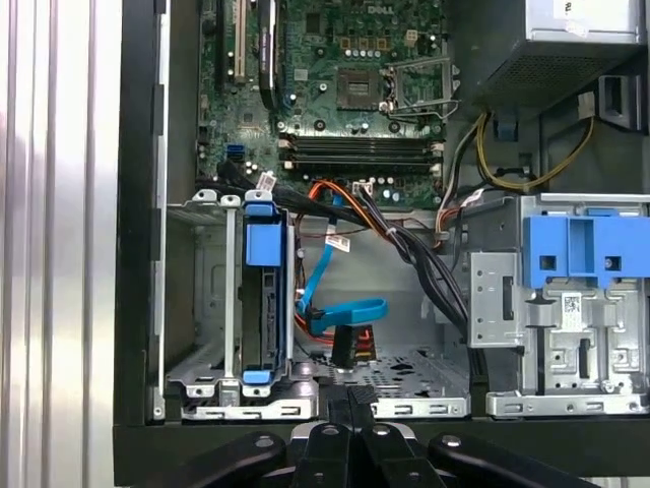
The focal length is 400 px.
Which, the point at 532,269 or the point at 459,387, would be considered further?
the point at 459,387

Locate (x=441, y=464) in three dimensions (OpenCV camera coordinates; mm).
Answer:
(33, 59, 110)

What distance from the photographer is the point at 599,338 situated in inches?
10.27

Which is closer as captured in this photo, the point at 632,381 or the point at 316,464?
the point at 316,464

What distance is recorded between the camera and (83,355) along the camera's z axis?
1.316 feet

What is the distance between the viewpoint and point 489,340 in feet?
0.838

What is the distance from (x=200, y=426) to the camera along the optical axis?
235 mm

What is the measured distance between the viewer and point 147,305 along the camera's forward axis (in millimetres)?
236

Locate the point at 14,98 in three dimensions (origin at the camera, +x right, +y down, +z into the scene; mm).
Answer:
(-316, -156, 408)

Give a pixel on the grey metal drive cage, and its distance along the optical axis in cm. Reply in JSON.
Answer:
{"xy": [204, 306], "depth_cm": 40.3}

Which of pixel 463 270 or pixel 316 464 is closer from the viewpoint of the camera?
pixel 316 464

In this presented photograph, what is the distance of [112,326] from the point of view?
40.3cm

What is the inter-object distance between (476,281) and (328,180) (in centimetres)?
17.1

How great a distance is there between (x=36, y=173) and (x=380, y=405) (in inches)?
15.89

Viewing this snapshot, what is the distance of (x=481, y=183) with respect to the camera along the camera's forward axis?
1.362ft

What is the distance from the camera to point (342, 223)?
36.0 cm

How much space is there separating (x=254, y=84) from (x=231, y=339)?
0.264 metres
